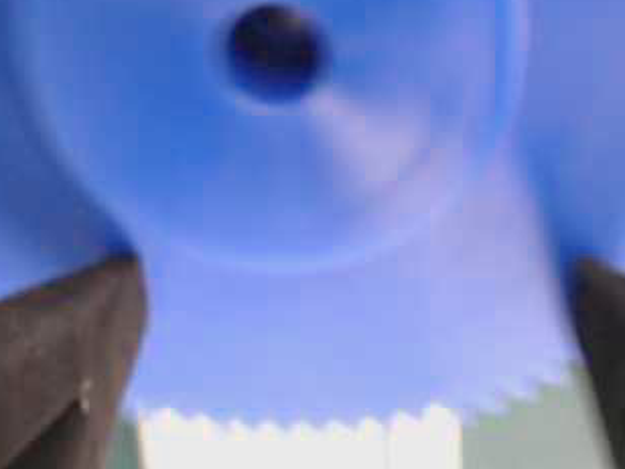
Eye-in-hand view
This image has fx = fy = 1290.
the surface at (384, 13) depth (from camera):
0.16 metres.
direct distance the surface at (214, 43)–the surface at (384, 13):
0.02 metres.
deeper of the surface at (173, 449) and the surface at (11, 388):
The surface at (173, 449).
3D dist the surface at (11, 388) to the surface at (65, 141):
0.06 metres.
depth reading for the surface at (417, 53):
0.17 metres.
spatial distance the surface at (173, 449) to the surface at (313, 21):
0.13 metres.
viewer distance to the surface at (65, 141):
0.17 metres.
